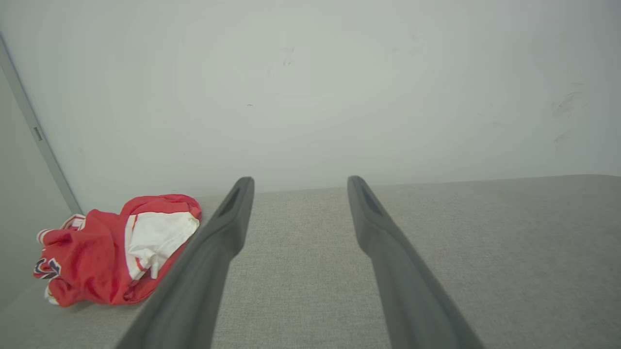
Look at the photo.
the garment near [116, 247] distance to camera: 30.3cm
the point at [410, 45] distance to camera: 56.0cm
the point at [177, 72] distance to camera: 59.0cm
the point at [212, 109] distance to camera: 62.3cm
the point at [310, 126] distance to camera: 63.4cm
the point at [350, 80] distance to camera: 59.1cm
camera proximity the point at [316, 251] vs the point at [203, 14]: the point at [316, 251]
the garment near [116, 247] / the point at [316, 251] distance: 26.4cm
